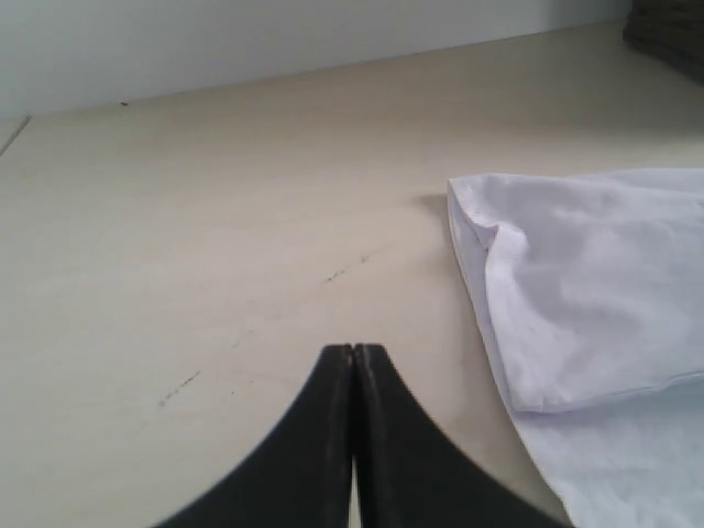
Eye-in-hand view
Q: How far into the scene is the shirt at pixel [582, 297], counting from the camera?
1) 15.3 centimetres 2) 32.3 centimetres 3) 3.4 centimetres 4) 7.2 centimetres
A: 2)
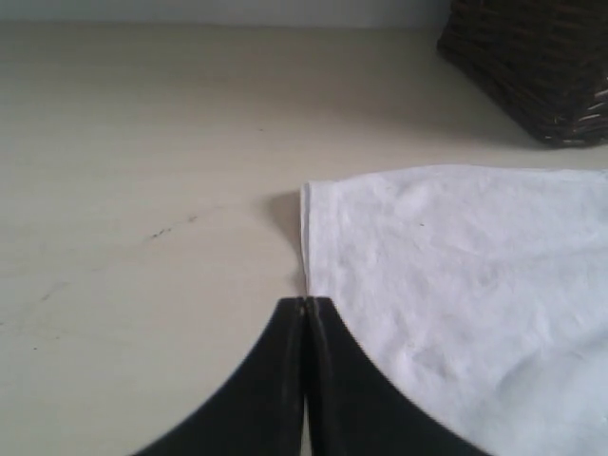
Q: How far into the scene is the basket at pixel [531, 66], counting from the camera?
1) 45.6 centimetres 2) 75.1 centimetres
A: 1)
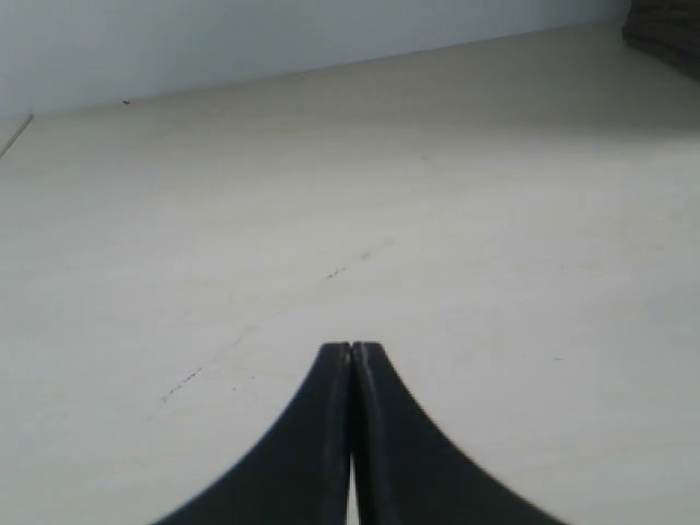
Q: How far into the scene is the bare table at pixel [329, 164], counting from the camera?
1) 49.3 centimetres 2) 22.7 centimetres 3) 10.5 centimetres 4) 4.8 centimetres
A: 1)
